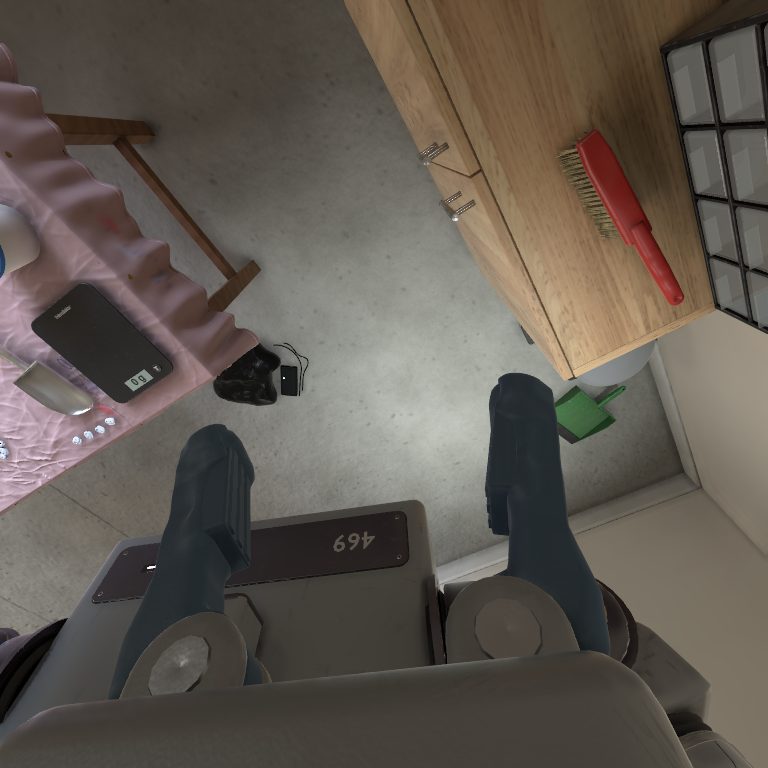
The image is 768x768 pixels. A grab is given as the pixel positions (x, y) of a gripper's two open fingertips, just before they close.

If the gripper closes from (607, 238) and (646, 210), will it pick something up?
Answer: Yes

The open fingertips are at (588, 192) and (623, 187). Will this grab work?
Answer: No

